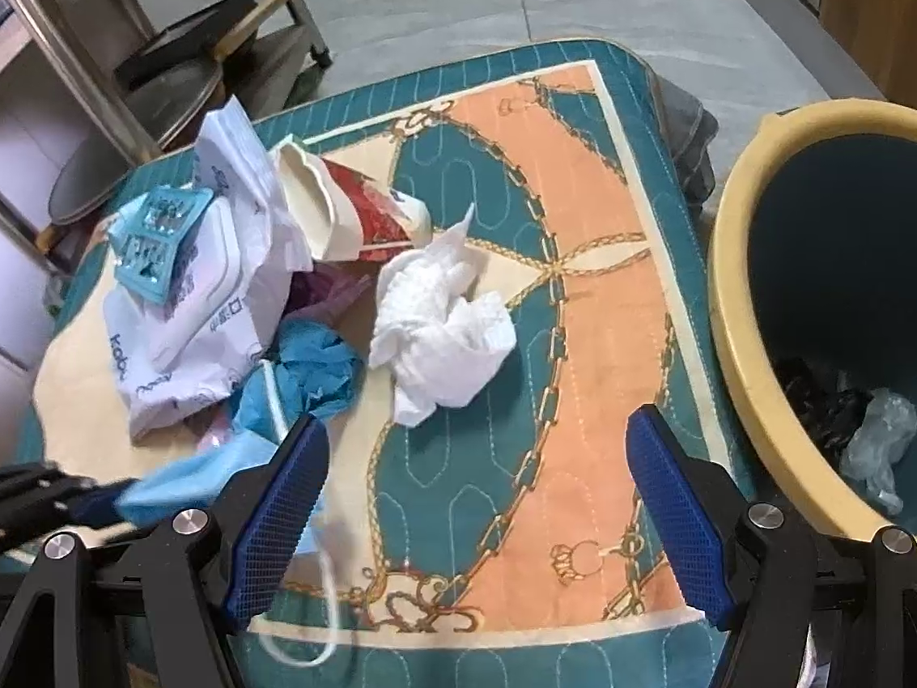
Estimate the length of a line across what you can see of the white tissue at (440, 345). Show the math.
Actual span ≈ 7.1 cm
Opposite edges: (409, 251), (461, 406)
Apparent span = √((461 − 409)² + (406 − 251)²) = 163 px
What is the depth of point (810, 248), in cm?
27.5
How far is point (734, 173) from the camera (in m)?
0.21
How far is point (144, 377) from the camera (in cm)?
23.5
